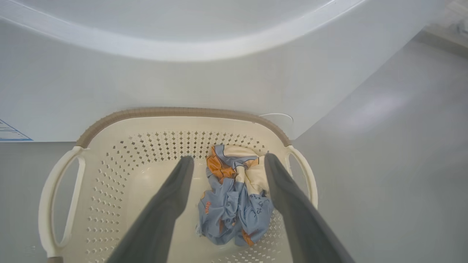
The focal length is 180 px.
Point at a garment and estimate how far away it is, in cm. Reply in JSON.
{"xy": [234, 205], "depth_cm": 24.8}
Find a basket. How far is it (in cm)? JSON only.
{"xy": [129, 150], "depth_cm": 26.3}
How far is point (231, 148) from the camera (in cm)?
30.7
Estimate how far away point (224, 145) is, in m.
0.308
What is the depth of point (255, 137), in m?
0.293
